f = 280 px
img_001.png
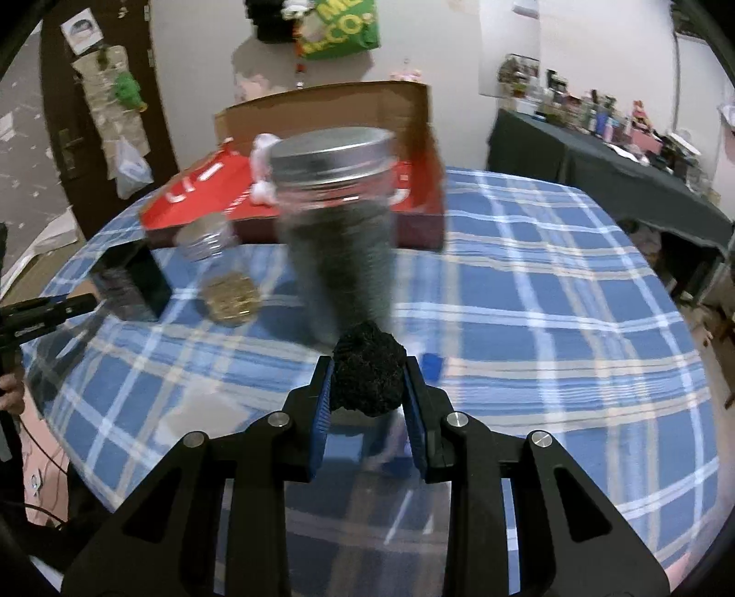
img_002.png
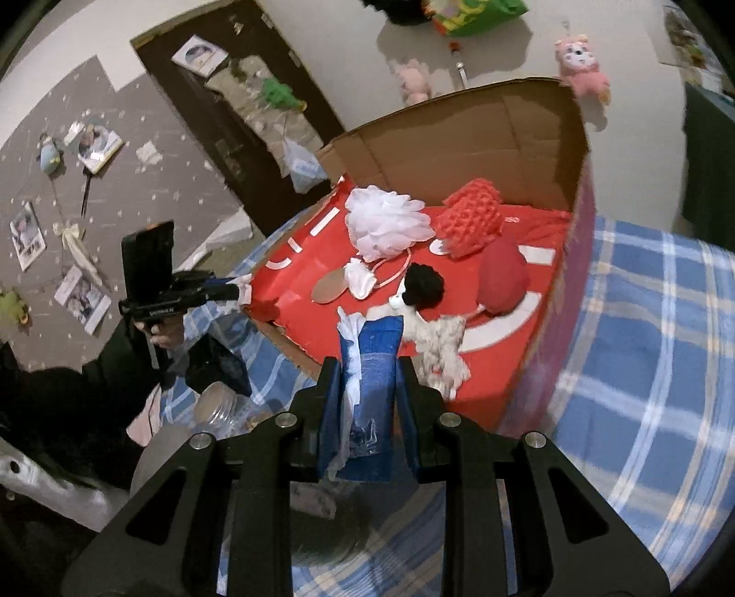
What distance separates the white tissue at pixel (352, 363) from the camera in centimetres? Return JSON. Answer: {"result_cm": 11.6}
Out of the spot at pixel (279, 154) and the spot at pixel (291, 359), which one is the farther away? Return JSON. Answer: {"result": "spot at pixel (279, 154)"}
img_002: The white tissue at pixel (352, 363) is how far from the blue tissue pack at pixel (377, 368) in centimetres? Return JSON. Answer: {"result_cm": 1.1}
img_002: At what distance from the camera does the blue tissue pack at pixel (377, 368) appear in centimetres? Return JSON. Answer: {"result_cm": 11.4}
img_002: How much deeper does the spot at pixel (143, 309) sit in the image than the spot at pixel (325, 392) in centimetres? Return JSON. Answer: {"result_cm": 16.4}
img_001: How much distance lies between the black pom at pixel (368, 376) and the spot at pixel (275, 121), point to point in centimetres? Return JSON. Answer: {"result_cm": 47.7}
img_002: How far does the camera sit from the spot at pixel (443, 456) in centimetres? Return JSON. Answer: {"result_cm": 6.7}
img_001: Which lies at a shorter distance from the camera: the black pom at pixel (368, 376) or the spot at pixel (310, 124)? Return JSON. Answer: {"result": "black pom at pixel (368, 376)"}
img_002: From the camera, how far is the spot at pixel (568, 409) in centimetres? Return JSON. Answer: {"result_cm": 12.5}
